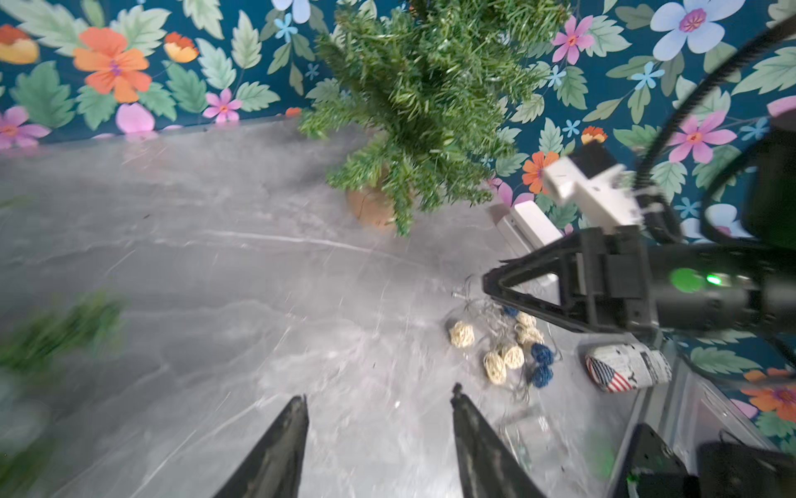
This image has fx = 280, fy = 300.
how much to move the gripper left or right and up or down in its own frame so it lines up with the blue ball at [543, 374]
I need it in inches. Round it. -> right: 9 in / down: 9 in
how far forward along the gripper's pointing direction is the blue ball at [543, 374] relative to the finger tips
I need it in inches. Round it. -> 8 in
